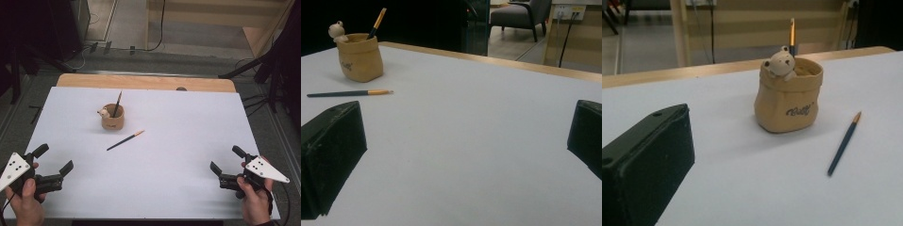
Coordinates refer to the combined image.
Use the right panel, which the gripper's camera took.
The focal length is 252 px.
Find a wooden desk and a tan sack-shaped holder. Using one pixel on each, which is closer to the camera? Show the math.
Wooden desk: pixel (766, 10), depth ≈ 164.8 cm
Tan sack-shaped holder: pixel (787, 102), depth ≈ 29.3 cm
Depths: 29.3 < 164.8
Closer: tan sack-shaped holder
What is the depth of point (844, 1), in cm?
185.3
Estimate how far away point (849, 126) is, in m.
0.349
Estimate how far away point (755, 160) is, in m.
0.272
